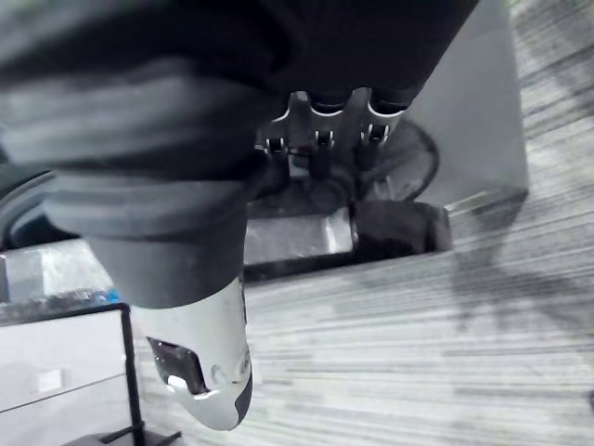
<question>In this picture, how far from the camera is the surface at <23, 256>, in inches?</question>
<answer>7.5in</answer>
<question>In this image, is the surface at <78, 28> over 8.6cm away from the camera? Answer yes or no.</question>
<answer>No</answer>
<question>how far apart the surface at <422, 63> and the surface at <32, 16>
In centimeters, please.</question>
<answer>7.7cm</answer>
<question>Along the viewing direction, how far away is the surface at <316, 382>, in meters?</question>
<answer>0.711m</answer>
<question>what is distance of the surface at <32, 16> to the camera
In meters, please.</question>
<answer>0.036m</answer>
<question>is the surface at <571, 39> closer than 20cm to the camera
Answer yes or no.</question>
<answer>No</answer>
